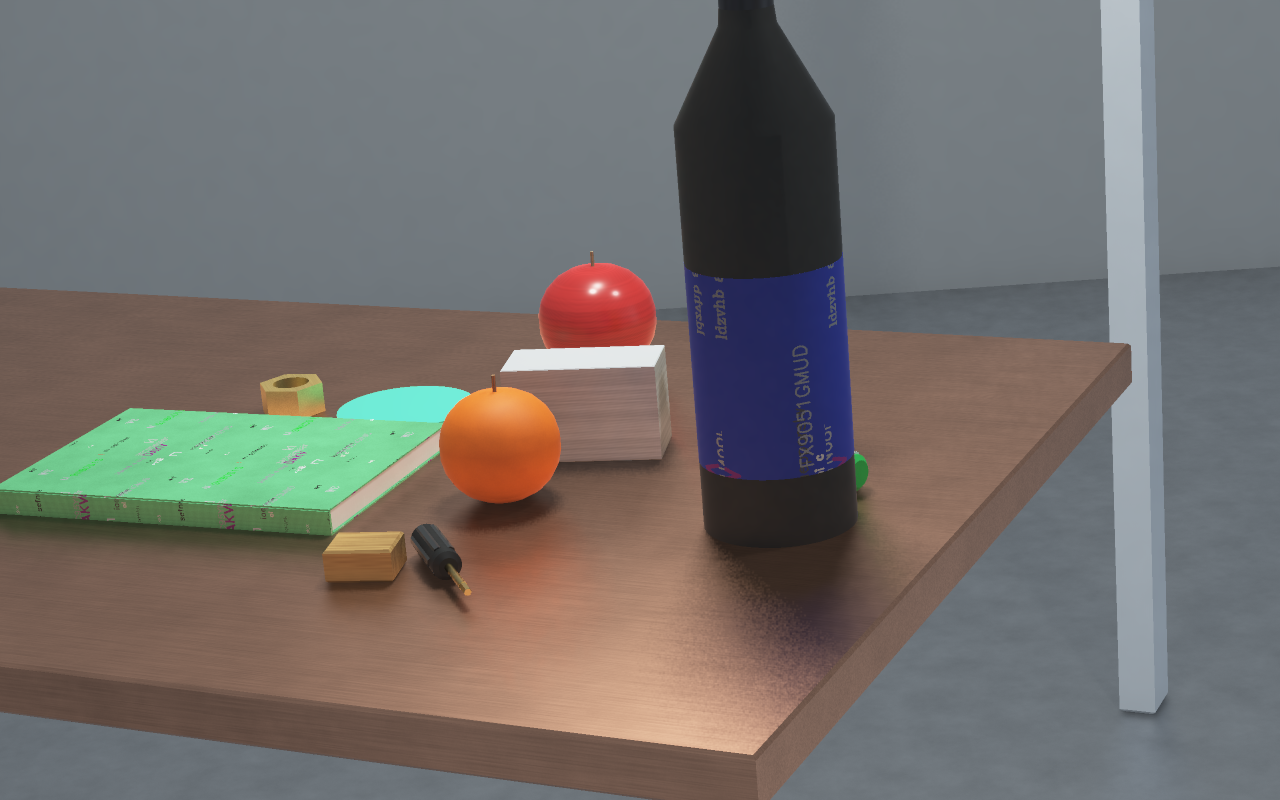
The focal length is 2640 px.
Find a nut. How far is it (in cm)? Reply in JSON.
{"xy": [293, 395], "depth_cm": 175.8}
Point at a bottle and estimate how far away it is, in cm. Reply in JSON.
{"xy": [765, 289], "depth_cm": 142.1}
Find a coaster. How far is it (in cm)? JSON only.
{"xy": [404, 404], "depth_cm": 176.5}
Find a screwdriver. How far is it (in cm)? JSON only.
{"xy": [438, 554], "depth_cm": 145.1}
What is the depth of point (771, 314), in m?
1.425
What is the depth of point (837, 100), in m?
4.559
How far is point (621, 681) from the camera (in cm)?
130.7
